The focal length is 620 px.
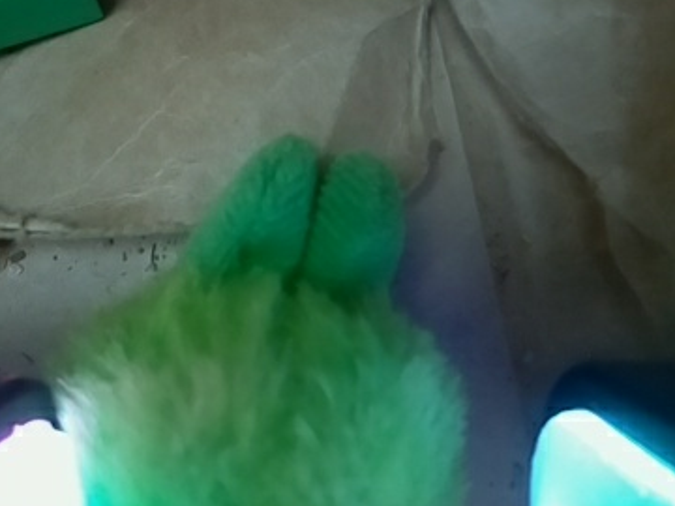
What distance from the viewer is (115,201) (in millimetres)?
84

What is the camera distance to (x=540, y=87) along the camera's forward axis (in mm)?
88

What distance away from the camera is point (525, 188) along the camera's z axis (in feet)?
0.310

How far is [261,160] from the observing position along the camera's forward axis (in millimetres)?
83

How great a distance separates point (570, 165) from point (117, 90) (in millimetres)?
67

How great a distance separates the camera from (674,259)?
0.083 metres

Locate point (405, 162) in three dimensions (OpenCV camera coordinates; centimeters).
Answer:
(1.0, -1.3, 9.2)

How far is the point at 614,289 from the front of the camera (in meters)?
0.090

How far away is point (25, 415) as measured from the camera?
0.210 feet

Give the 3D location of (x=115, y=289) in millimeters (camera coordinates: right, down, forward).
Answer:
(-32, 5, 87)

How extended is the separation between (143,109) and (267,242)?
2.7cm

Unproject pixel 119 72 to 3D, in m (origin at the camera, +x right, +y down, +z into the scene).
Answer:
(-0.032, -0.027, 0.087)

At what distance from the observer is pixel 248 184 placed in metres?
0.082

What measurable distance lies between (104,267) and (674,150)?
78 mm

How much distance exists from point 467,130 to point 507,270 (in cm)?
2.2

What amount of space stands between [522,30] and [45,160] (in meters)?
0.071

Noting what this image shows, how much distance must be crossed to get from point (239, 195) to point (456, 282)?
1.38 inches

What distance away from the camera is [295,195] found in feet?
0.270
